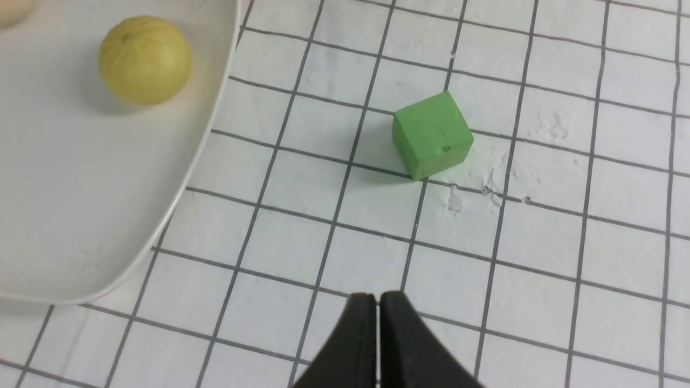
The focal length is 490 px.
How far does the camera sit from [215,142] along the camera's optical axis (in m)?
0.32

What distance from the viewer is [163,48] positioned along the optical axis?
290 millimetres

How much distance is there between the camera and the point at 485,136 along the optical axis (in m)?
0.32

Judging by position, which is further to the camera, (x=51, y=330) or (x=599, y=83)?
(x=599, y=83)

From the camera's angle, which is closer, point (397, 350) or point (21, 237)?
point (397, 350)

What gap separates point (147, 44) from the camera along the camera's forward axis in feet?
0.94

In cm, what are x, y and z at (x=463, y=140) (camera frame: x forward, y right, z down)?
(27.6, 6.1, -3.5)

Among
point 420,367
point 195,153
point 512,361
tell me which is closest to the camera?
point 420,367

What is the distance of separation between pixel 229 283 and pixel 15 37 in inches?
9.20

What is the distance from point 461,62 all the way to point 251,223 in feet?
0.58

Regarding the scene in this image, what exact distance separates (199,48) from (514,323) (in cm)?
26.7

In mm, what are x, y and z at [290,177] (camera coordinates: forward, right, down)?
(312, -42, -16)

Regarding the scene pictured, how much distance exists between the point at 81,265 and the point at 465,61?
0.28 metres

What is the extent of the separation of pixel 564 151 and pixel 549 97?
0.04 m

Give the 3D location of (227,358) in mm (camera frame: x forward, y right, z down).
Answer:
(279, -73, 89)

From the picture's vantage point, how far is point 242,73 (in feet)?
1.11

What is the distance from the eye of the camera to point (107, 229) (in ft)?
0.97

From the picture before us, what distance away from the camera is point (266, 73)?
33.7 centimetres

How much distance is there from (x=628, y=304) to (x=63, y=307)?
33.0cm

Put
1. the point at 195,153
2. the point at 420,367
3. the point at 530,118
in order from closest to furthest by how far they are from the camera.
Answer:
the point at 420,367
the point at 195,153
the point at 530,118

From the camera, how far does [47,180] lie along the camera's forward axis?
308 mm

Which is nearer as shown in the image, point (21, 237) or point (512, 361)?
point (512, 361)

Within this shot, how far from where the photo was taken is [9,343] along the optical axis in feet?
0.94
